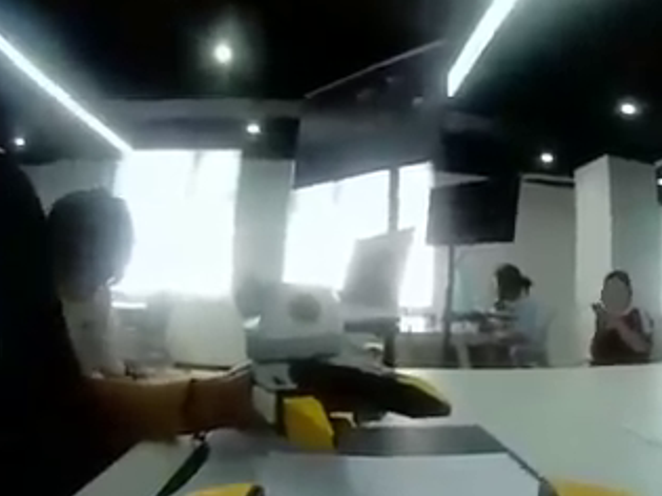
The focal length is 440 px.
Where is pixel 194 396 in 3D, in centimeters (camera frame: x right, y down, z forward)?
(-15.2, 15.6, 44.4)

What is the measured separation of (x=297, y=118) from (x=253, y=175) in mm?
949

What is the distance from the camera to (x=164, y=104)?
406.0 cm

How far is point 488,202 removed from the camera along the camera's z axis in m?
2.196

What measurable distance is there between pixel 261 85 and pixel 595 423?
3.842m

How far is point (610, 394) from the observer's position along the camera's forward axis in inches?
25.27

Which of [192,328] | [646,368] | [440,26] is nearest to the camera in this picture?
[646,368]

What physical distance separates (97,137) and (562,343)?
19.081ft

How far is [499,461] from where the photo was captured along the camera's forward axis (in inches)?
14.80

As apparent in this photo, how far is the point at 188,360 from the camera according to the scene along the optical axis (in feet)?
15.025

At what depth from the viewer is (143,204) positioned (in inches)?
190.39

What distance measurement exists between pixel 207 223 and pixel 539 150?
3.741 meters

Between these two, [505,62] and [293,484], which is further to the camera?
[505,62]

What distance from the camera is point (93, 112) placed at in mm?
4023

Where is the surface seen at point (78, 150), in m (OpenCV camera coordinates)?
(-3.110, -1.217, 4.689)

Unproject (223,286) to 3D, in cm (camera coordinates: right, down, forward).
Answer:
(-118.0, 41.0, 474.7)

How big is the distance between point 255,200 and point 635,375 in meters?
4.459

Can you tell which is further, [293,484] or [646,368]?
[646,368]

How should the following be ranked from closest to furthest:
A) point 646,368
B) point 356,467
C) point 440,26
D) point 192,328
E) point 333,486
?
point 333,486 < point 356,467 < point 646,368 < point 440,26 < point 192,328

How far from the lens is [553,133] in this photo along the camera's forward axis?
3.978 m

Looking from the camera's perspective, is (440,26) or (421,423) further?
(440,26)

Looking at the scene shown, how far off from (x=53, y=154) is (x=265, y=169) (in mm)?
2833

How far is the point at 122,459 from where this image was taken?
342 mm
